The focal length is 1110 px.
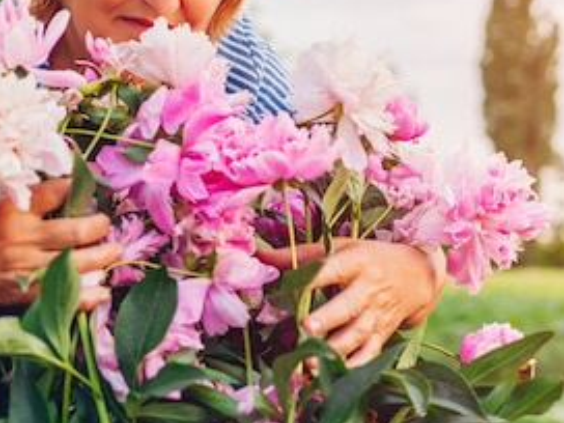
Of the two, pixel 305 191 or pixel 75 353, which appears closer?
pixel 75 353

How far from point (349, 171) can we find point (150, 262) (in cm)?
22

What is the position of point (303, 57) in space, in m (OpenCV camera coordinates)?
(0.02, -0.15, 1.09)

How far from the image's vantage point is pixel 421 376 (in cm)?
103

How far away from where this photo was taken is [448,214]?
1.15m

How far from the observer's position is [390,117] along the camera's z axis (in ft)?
3.63

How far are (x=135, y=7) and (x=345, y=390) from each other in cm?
68

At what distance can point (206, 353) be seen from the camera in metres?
1.02

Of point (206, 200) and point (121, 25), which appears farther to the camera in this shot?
point (121, 25)

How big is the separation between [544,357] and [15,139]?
800 centimetres

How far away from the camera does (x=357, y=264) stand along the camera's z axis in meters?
1.10

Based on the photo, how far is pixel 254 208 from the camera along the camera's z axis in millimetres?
1084

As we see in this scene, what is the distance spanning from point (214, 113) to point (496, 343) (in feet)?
1.61

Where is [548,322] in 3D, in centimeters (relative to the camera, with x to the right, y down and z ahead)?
(253, 105, 1104)

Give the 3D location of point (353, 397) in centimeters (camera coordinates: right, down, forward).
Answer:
(6, 15, 92)

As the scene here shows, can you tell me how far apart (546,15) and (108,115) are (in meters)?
32.1

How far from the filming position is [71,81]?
3.17 ft

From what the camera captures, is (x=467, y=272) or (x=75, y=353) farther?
(x=467, y=272)

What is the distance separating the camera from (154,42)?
0.99 metres

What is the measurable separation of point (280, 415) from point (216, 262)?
143 mm

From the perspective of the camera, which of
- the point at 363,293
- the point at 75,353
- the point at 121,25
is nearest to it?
the point at 75,353

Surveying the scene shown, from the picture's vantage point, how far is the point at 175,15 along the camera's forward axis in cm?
143

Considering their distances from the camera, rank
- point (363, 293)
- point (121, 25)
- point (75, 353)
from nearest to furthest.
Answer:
1. point (75, 353)
2. point (363, 293)
3. point (121, 25)
